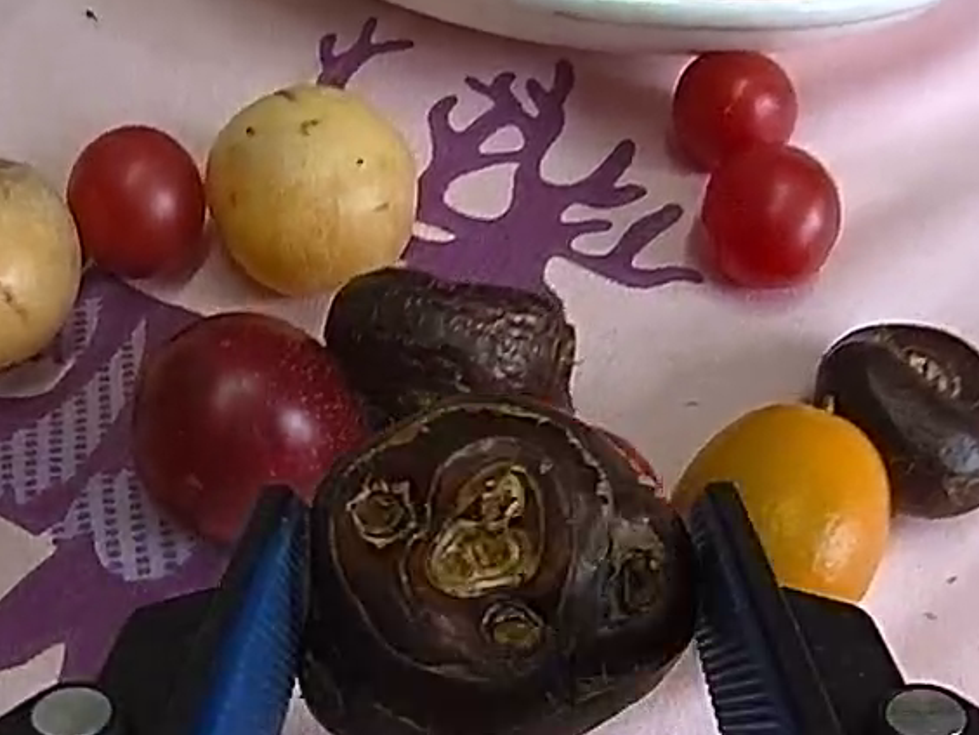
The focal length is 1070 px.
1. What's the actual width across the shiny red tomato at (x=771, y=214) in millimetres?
28 mm.
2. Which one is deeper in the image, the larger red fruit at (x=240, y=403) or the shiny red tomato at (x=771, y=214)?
The shiny red tomato.
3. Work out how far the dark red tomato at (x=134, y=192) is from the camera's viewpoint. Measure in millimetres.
197 mm.
